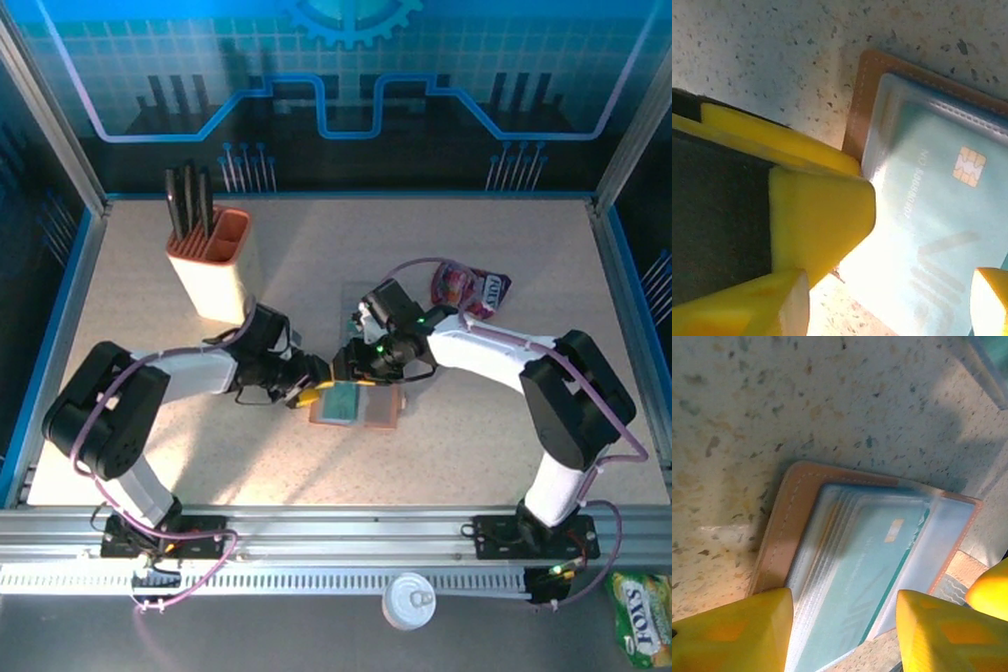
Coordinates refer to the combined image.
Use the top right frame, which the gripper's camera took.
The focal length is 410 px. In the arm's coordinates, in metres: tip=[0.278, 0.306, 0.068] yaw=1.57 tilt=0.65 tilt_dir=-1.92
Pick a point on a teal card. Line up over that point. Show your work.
Teal card: pixel (929, 237)
Spot straight below the gripper: (968, 221)
Error right in the image ≈ -0.014 m
Error up in the image ≈ -0.010 m
Image right, in the arm's axes = (cos(yaw), sin(yaw)) = (cos(1.57), sin(1.57)) = (0.001, 1.000)
Image up, in the arm's axes = (-sin(yaw), cos(yaw)) = (-1.000, 0.001)
Move = error right · image right + error up · image up = -0.014 · (0.001, 1.000) + (-0.010) · (-1.000, 0.001) = (0.010, -0.014) m
New position = tip + move = (0.278, 0.306) + (0.010, -0.014) = (0.288, 0.292) m
Length of the move = √(0.010² + (-0.014)²) = 0.017 m
Already lined up (within 0.02 m)? 0.017 < 0.02, so yes
